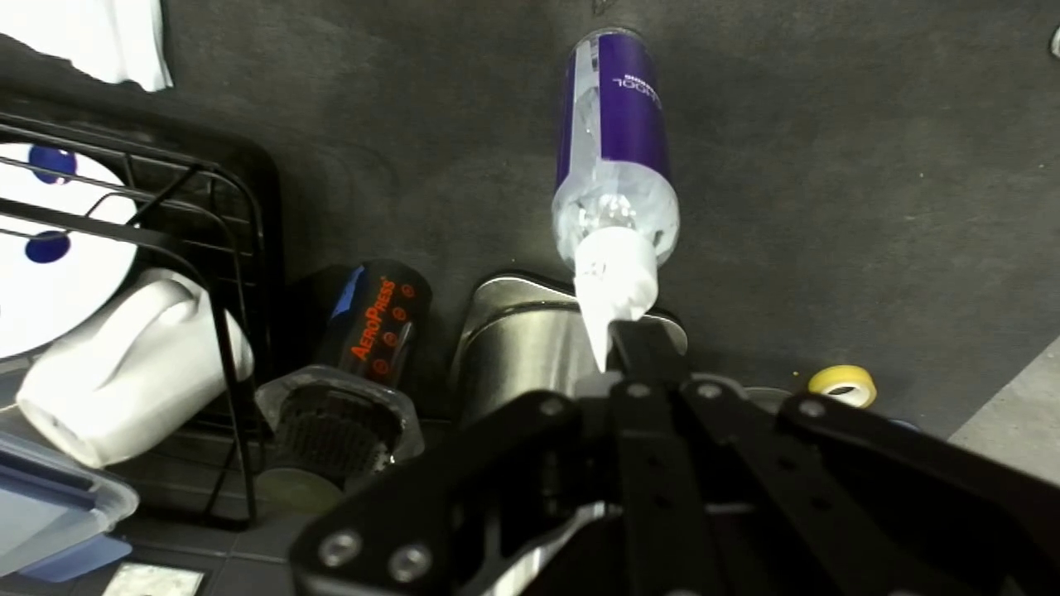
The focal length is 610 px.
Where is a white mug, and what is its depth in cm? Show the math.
Location: (137, 364)
Edge pixels: (88, 319), (176, 430)
Size in pixels = sqrt((176 - 88)^2 + (430 - 319)^2) = 142 px
Actual size ≈ 8.0 cm
Distance from the camera = focal length * actual size / size in pixels = 610 * 8.0 / 142 = 34.4 cm
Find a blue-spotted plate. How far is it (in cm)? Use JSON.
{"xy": [66, 299], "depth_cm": 33.3}
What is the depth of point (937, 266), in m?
0.392
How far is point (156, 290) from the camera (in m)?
0.334
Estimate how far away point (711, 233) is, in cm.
39.3
